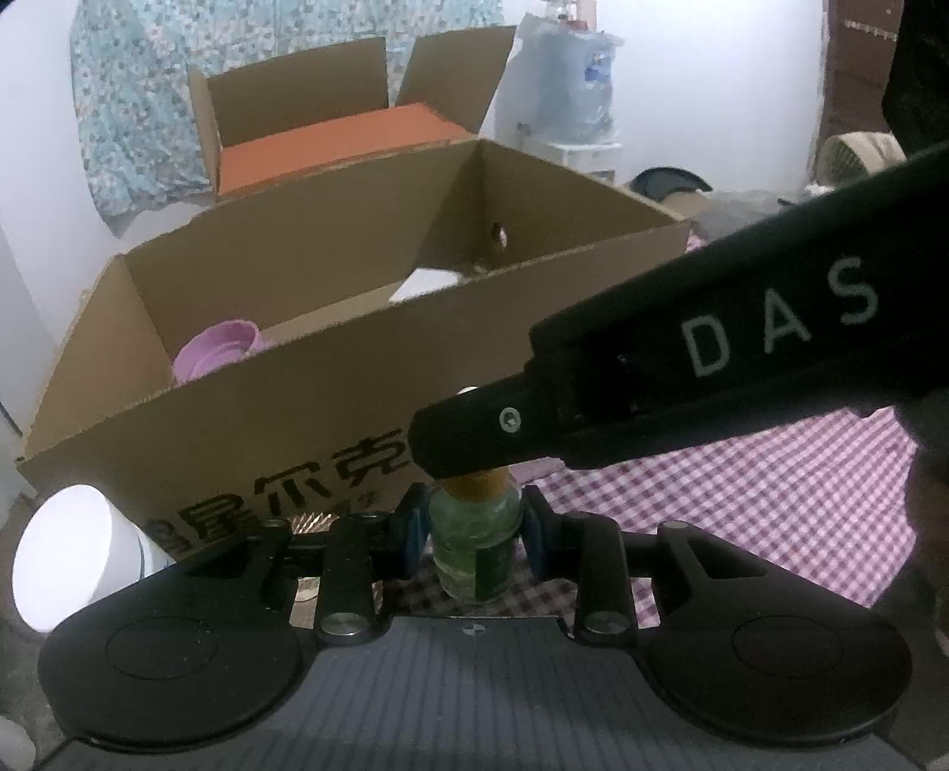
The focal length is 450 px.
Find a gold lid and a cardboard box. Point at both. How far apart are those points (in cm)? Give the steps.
Gold lid: at (473, 488), depth ≈ 11.8 cm
Cardboard box: at (298, 426), depth ≈ 15.2 cm
Offset across the image ≈ 6.5 cm
Depth offset = 15.2 - 11.8 = 3.4 cm
Straight-line distance = √(offset across the image² + depth offset²) = √(6.5² + 3.4²) = 7.3 cm
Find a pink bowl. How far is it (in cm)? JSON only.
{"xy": [222, 344], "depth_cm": 30.4}
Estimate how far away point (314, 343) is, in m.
0.135
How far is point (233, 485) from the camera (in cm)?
15.4
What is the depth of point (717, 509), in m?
0.198
